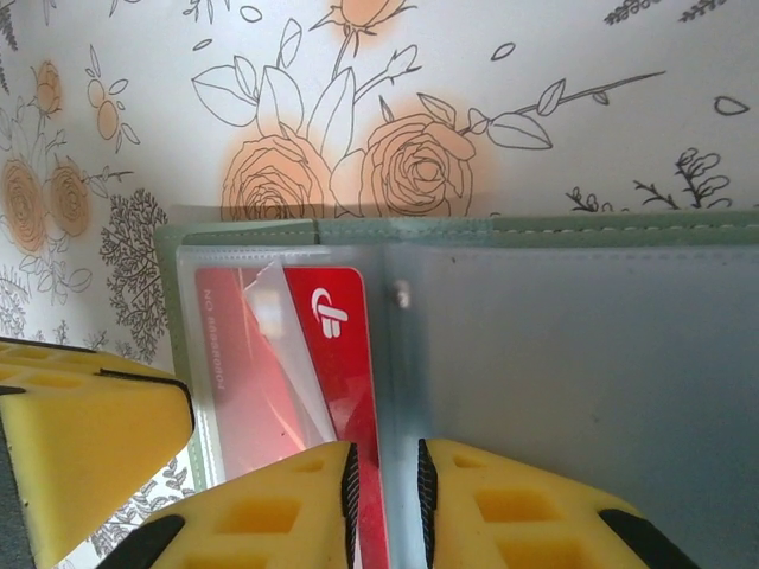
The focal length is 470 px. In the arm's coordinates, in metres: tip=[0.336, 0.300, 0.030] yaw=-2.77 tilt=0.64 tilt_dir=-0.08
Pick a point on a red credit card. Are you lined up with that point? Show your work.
Red credit card: at (338, 344)
Going straight down, the gripper lands at: (393, 456)
Offset right in the picture ≈ -0.013 m
Offset up in the picture ≈ 0.022 m
Picture right, in the arm's axes = (cos(yaw), sin(yaw)) = (cos(-2.77), sin(-2.77)) = (-0.932, -0.363)
Picture up, in the arm's axes = (-sin(yaw), cos(yaw)) = (0.363, -0.932)
Move = offset right × picture right + offset up × picture up = -0.013 × (-0.932, -0.363) + 0.022 × (0.363, -0.932) = (0.020, -0.016) m
Goal = tip + move = (0.336, 0.300) + (0.020, -0.016) = (0.356, 0.284) m
Length of the move = √(0.020² + (-0.016)²) = 0.026 m
Lined up (within 0.02 m)? 0.026 ≥ 0.02, so no
